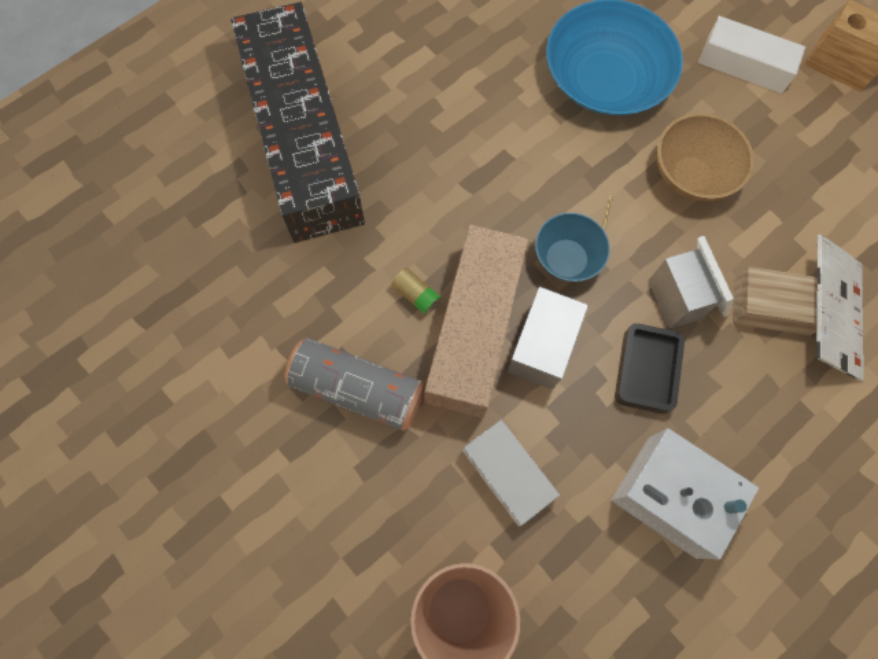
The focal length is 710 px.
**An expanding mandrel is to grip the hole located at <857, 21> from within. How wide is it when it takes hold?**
around 0.9 inches

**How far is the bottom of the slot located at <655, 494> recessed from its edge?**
around 0.8 inches

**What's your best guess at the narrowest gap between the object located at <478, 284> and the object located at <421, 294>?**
around 0.5 inches

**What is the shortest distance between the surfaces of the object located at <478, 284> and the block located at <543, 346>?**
around 0.5 inches

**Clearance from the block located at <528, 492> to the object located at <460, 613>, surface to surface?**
around 2.5 inches

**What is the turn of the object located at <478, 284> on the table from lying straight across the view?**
around 76°

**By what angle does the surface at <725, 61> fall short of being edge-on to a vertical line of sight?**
around 0°

